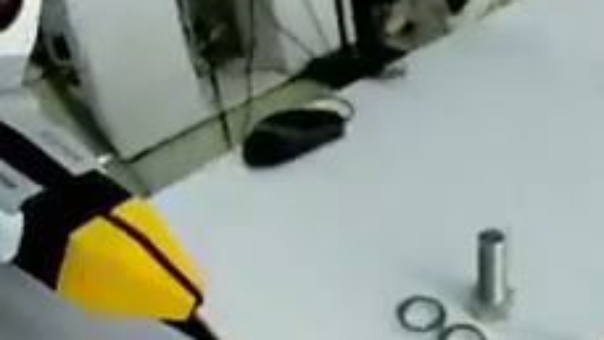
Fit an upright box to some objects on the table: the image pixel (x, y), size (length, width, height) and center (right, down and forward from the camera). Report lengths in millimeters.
1. metal cylinder: [491, 299], [23, 16, 67], [121, 74, 346] mm

